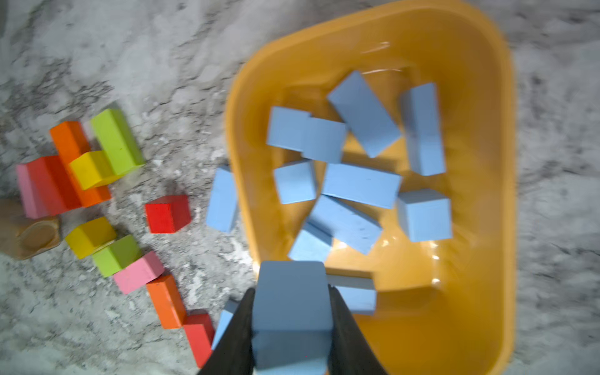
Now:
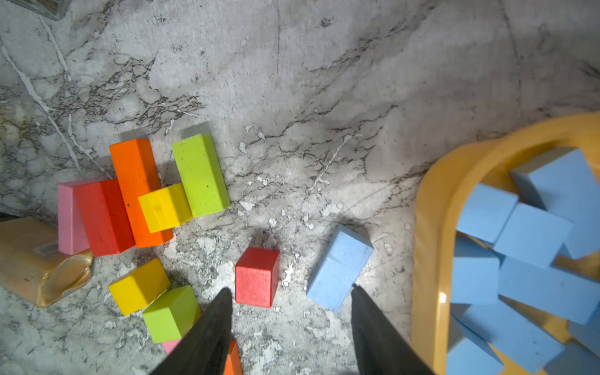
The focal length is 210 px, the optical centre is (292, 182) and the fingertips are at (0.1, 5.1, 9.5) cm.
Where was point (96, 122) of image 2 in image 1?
[41, 115]
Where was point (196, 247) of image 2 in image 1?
[129, 203]
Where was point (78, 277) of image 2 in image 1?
[49, 239]
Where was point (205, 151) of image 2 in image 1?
[114, 121]
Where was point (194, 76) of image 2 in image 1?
[100, 65]
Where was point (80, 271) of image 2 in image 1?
[50, 235]
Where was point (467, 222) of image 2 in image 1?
[277, 138]
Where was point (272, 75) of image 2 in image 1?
[153, 54]
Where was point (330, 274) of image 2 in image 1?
[217, 202]
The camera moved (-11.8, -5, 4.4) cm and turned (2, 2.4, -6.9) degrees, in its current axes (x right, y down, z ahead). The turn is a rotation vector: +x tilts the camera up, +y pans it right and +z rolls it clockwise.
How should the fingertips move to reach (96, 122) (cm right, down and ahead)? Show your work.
Same point in image 1: (41, 115)
Lens distortion: small
Without the rotation = (41, 115) rotated by (-2, -2.4, 6.9) degrees = (32, 89)
Shift in x = 32 − 96 = -64 px
Pixels from centre = 32 − 292 = -260 px
Depth = (focal length × move right − pixels from centre × move ahead) ÷ shift = (210 × (-11.8) − (-260) × 4.4) ÷ (-64) = (-2478 − (-1144)) ÷ (-64) = -1334 ÷ (-64) = 20.8 cm
Right of the camera ≈ -19.5 cm
Down from the camera ≈ -5.5 cm
Offset = (right, down, depth) − fingertips = (-19.5, -5.5, 20.8) − (0.1, 5.1, 9.5) = (-19.6, -10.6, 11.3) cm
Between the fingers? no
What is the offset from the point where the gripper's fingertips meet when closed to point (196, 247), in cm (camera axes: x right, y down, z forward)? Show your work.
Same point in image 1: (129, 203)
Lens distortion: small
Without the rotation = (129, 203) rotated by (-2, -2.4, 6.9) degrees = (112, 190)
Shift in x = 112 − 196 = -84 px
Pixels from centre = 112 − 292 = -180 px
Depth = (focal length × move right − pixels from centre × move ahead) ÷ shift = (210 × (-11.8) − (-180) × 4.4) ÷ (-84) = (-2478 − (-792)) ÷ (-84) = -1686 ÷ (-84) = 20.1 cm
Right of the camera ≈ -9.3 cm
Down from the camera ≈ 5.9 cm
Offset = (right, down, depth) − fingertips = (-9.3, 5.9, 20.1) − (0.1, 5.1, 9.5) = (-9.4, 0.8, 10.6) cm
Between the fingers? no
